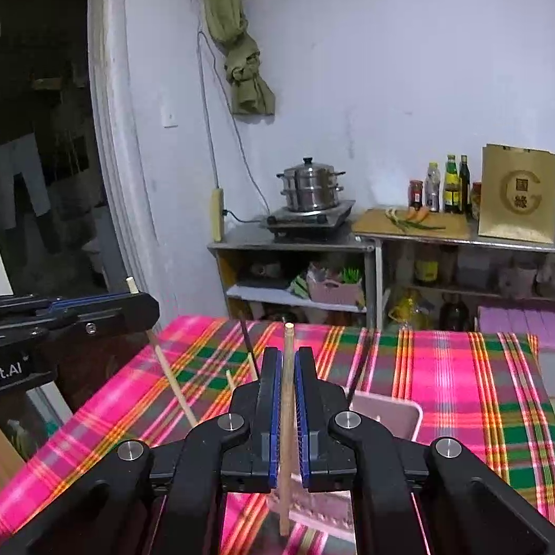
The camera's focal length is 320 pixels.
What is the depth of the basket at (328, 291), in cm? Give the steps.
Real size ≈ 22.5 cm
Edge pixels: (309, 292), (363, 293)
Size in pixels = √((363 − 309)² + (293 − 292)²) = 54 px
Distance from the camera = focal length × real size / size in pixels = 320 × 22.5 / 54 = 133.3 cm
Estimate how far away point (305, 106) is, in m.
1.47
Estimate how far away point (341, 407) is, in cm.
8.5
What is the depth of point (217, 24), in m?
1.19
